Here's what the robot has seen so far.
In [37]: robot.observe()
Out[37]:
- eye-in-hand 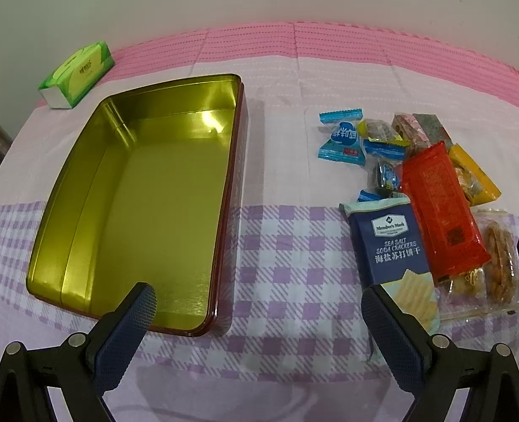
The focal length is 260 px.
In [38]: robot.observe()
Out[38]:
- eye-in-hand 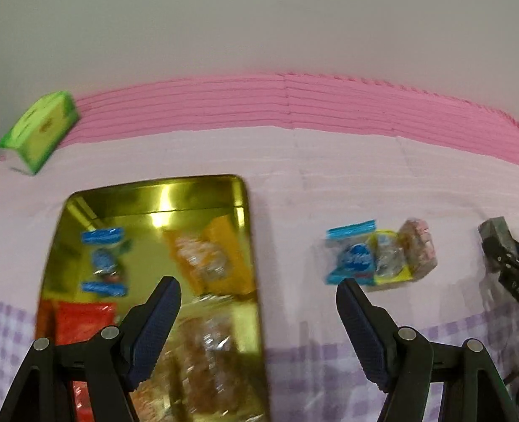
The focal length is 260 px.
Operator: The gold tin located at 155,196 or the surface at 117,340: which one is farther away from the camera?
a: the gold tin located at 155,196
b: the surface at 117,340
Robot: a
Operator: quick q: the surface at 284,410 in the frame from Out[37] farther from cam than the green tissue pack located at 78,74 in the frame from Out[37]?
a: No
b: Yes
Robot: a
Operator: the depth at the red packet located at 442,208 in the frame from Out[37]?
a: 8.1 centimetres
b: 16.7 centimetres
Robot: b
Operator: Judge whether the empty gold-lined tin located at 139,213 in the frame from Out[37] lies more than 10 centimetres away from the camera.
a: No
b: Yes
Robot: b
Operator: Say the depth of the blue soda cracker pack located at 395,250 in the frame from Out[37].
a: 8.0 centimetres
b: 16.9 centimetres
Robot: b
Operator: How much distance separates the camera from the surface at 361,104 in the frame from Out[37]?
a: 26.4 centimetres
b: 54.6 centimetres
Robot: a
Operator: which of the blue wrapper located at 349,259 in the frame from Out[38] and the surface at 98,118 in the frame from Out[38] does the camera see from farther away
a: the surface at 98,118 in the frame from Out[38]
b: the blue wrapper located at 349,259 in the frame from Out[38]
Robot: a
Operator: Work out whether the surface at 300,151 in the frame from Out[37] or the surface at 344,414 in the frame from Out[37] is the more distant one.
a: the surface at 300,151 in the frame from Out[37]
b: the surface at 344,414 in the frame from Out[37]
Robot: a
